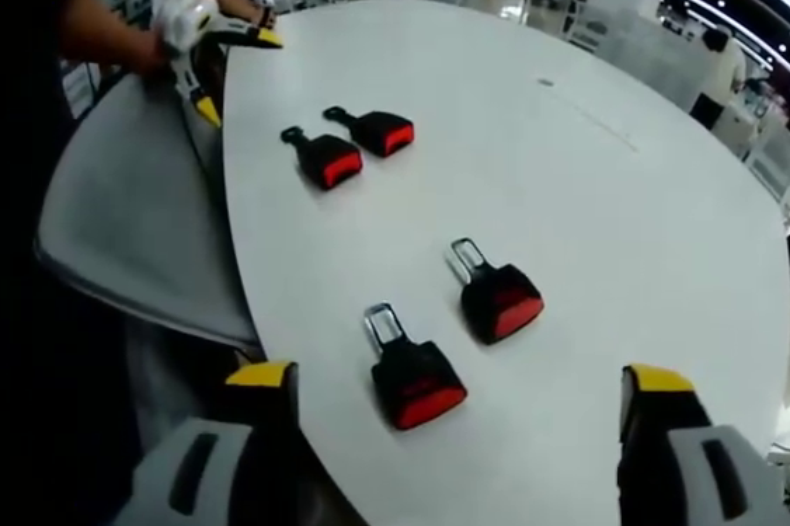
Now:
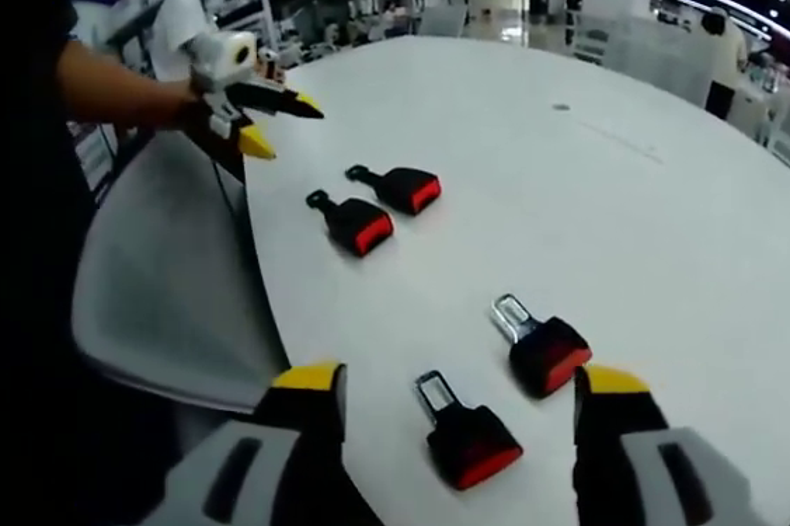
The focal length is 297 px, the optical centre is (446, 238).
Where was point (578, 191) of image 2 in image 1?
[548, 159]
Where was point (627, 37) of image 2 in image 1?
[627, 34]
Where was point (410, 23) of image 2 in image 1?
out of view
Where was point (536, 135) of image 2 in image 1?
[516, 103]
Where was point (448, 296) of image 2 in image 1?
[407, 234]
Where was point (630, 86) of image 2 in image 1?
[619, 79]
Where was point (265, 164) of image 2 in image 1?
[245, 100]
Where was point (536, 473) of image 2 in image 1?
[479, 416]
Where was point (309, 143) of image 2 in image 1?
[290, 82]
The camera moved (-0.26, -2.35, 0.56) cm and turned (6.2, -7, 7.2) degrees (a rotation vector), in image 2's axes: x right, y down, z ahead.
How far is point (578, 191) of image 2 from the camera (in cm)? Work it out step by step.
Same point in image 1: (548, 159)
Lens distortion: too large to triangulate
Depth ≈ 35.1 cm
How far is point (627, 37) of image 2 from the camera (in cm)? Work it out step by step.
Same point in image 1: (627, 34)
Lens distortion: too large to triangulate
Depth ≈ 78.4 cm
